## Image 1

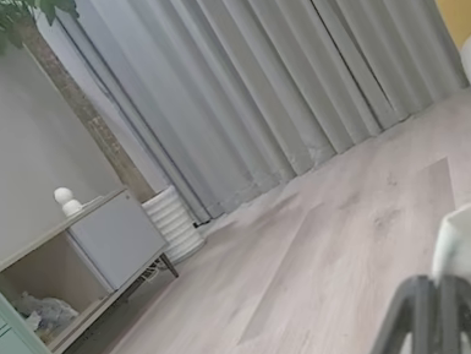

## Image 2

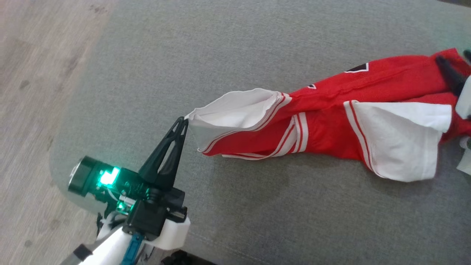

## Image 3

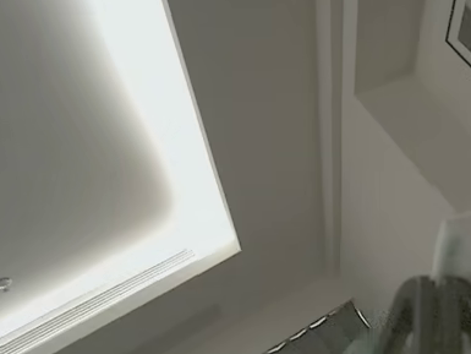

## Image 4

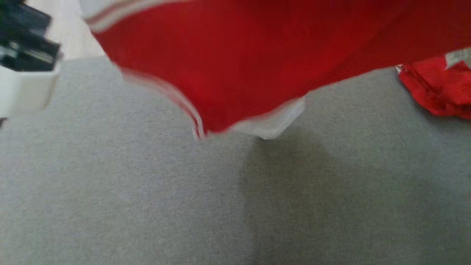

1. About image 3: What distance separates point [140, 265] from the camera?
around 313 centimeters
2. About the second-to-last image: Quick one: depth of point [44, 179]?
around 249 centimeters
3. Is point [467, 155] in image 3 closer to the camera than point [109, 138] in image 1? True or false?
true
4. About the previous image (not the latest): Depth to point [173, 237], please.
around 308 centimeters
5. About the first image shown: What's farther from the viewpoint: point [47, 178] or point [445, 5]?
point [47, 178]
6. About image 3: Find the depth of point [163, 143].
around 260 centimeters
